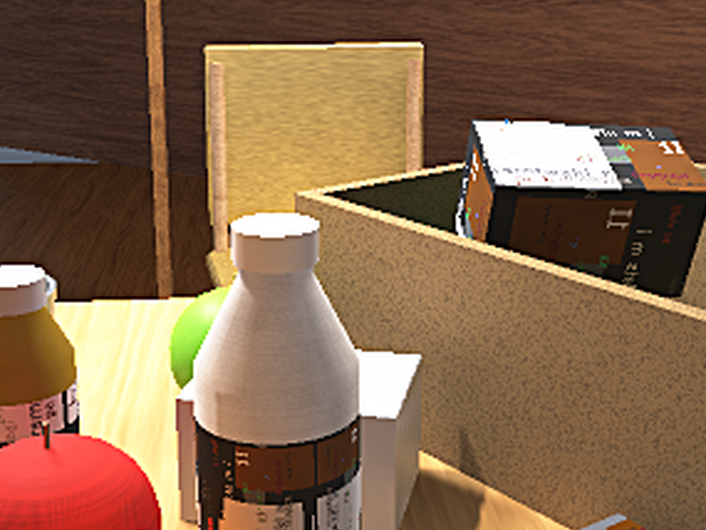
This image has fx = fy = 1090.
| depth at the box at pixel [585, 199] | 561 millimetres |
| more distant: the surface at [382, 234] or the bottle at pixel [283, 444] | The surface at [382, 234] |
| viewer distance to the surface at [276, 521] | 377 millimetres |
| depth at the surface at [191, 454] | 506 millimetres |
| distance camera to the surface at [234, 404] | 367 millimetres |
